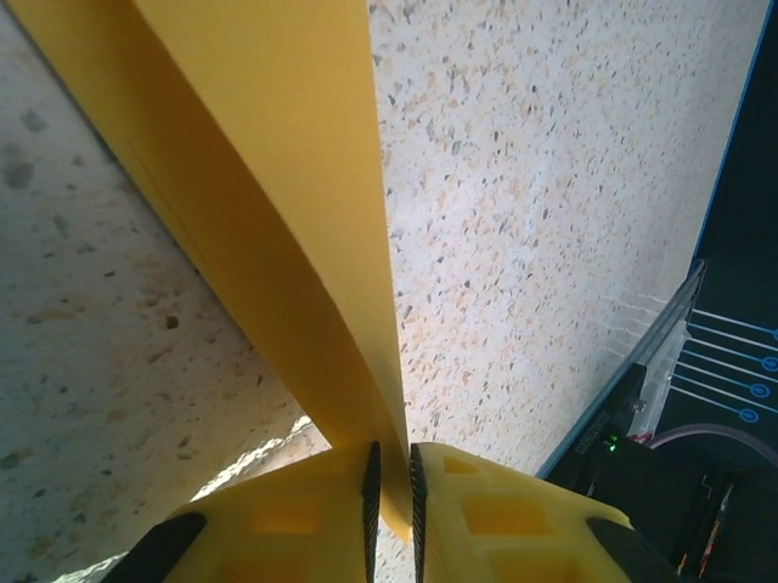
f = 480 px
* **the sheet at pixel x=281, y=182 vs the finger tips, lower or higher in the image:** higher
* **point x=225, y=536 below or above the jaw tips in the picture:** below
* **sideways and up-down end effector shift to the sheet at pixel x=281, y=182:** 1.5 cm to the left, 5.7 cm up
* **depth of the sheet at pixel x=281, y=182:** 6.1 cm
